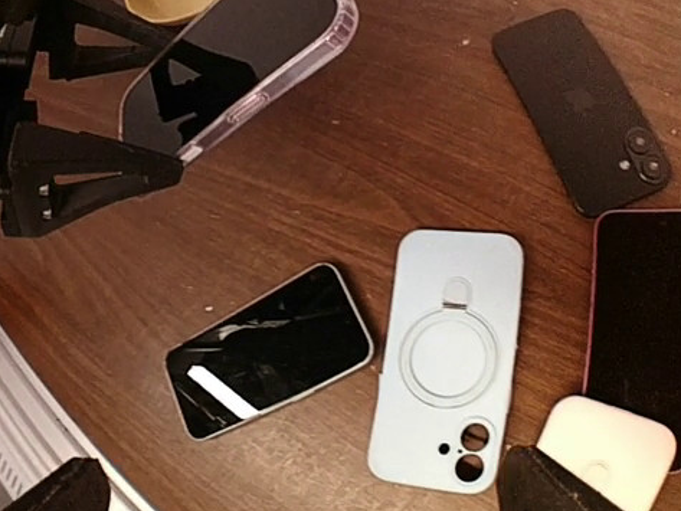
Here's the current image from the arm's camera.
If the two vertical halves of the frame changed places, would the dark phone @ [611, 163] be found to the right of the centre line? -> No.
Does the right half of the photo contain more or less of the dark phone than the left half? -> More.
